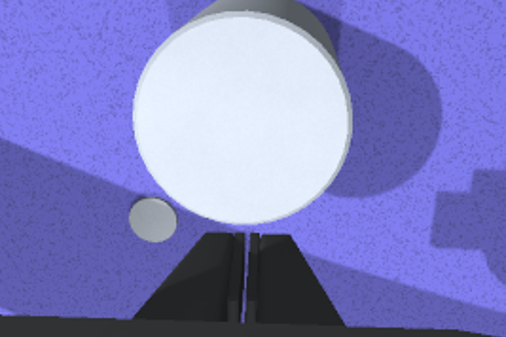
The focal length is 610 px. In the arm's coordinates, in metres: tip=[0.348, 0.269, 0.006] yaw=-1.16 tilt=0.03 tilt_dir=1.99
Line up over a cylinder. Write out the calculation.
Cylinder: at (245, 110)
Where the gripper would land: (266, 132)
Error right in the picture ≈ -0.006 m
Error up in the picture ≈ 0.006 m
Picture right, in the arm's axes = (cos(yaw), sin(yaw)) = (cos(-1.16), sin(-1.16)) = (0.399, -0.917)
Picture up, in the arm's axes = (-sin(yaw), cos(yaw)) = (0.917, 0.399)
Move = error right × picture right + error up × picture up = -0.006 × (0.399, -0.917) + 0.006 × (0.917, 0.399) = (0.003, 0.008) m
Target = tip + move = (0.348, 0.269) + (0.003, 0.008) = (0.351, 0.277) m
Distance to move = √(0.003² + 0.008²) = 0.009 m
Lined up before moving (within 0.02 m)? 0.009 < 0.02, so yes
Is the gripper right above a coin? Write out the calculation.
Coin: at (152, 218)
Where the gripper would land: (266, 132)
Error right in the picture ≈ -0.051 m
Error up in the picture ≈ -0.061 m
Picture right, in the arm's axes = (cos(yaw), sin(yaw)) = (cos(-1.16), sin(-1.16)) = (0.399, -0.917)
Picture up, in the arm's axes = (-sin(yaw), cos(yaw)) = (0.917, 0.399)
Move = error right × picture right + error up × picture up = -0.051 × (0.399, -0.917) + (-0.061) × (0.917, 0.399) = (-0.076, 0.022) m
Target = tip + move = (0.348, 0.269) + (-0.076, 0.022) = (0.272, 0.291) m
Distance to move = √((-0.076)² + 0.022²) = 0.079 m
Lined up (within 0.02 m)? 0.079 ≥ 0.02, so no
